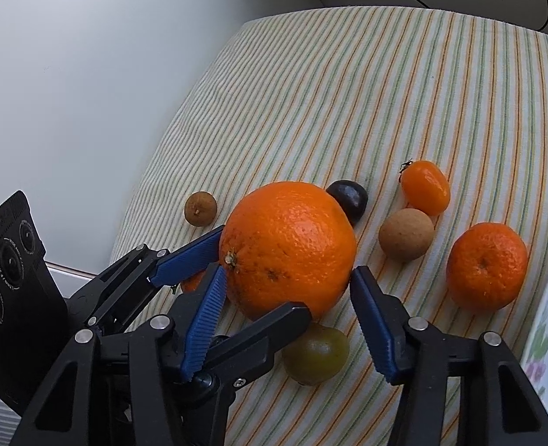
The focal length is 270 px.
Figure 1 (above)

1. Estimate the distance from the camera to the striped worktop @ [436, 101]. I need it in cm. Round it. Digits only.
12
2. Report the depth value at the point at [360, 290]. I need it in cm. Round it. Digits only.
10
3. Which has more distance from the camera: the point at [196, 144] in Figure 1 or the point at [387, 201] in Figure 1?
point at [196, 144] in Figure 1
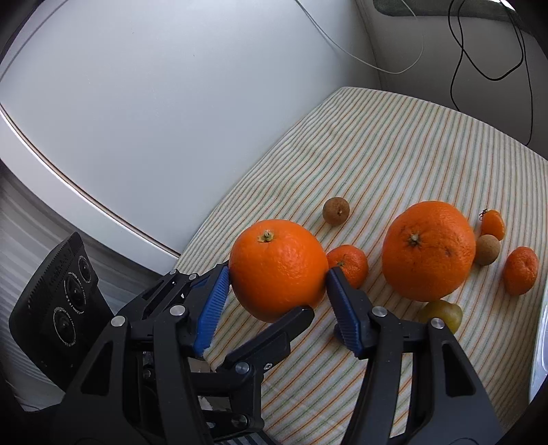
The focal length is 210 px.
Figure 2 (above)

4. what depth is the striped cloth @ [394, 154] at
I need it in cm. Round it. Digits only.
19
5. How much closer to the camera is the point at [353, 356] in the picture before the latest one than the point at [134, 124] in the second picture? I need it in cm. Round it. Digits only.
6
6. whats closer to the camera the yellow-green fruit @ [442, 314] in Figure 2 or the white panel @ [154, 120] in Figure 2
yellow-green fruit
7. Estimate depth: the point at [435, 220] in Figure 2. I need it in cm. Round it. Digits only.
9
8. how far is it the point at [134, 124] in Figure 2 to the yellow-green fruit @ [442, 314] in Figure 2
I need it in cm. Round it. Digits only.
31
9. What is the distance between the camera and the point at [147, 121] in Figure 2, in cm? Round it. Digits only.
18
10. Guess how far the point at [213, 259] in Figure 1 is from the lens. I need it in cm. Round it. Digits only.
15
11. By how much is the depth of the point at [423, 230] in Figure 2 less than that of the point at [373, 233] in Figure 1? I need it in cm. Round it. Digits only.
3
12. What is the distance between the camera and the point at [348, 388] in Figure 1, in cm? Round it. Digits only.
11
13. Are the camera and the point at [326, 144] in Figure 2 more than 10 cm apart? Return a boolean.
true
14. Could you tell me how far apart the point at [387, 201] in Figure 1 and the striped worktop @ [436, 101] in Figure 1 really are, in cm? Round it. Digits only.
7
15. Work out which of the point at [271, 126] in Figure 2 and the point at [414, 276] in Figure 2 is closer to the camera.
point at [414, 276] in Figure 2
